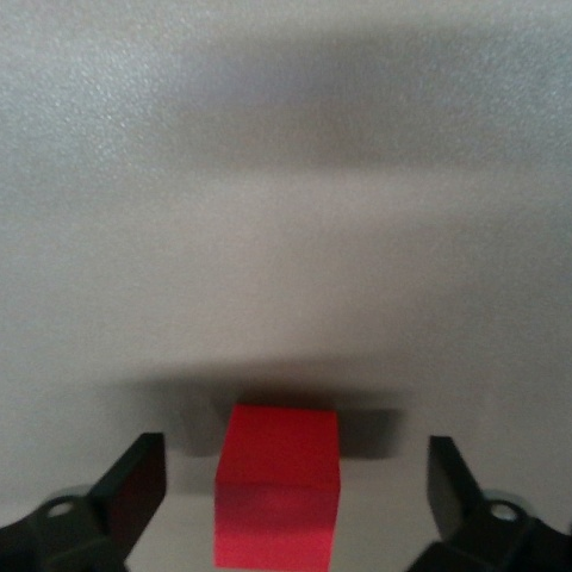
### I need to line up with the red cube seen at column 277, row 501. How far sideways (centimetres)?
Left 0.3 cm

